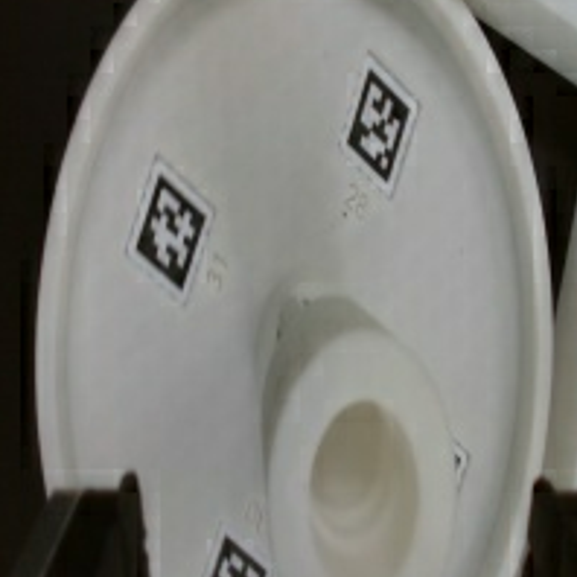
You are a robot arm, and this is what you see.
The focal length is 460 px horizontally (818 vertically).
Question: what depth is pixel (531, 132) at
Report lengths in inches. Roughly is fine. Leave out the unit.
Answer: 8

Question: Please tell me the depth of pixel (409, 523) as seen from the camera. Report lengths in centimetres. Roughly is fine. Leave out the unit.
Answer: 11

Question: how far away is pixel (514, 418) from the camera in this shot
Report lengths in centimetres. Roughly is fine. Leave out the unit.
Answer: 20

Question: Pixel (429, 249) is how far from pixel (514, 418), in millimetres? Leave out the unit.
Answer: 58

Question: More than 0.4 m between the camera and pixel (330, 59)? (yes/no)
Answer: no

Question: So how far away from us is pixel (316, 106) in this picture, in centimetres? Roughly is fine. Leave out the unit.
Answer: 19

